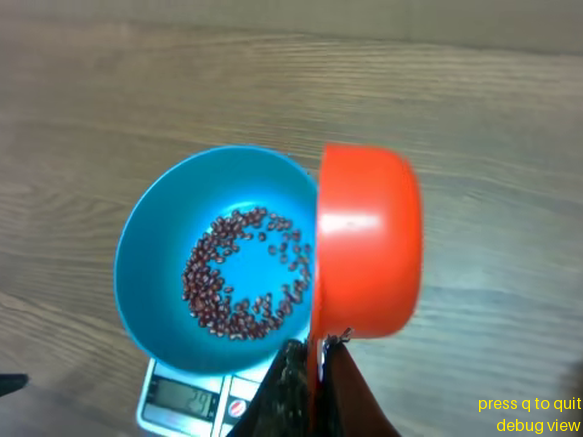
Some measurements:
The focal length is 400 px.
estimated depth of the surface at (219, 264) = 346 mm
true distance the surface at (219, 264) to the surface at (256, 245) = 36 mm
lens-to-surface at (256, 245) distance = 343 mm
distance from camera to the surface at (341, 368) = 75 mm
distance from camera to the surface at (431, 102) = 389 mm
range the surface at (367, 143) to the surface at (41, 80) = 455 mm
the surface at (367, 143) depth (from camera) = 393 mm
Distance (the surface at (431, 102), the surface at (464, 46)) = 76 mm
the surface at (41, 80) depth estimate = 554 mm
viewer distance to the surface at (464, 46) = 400 mm
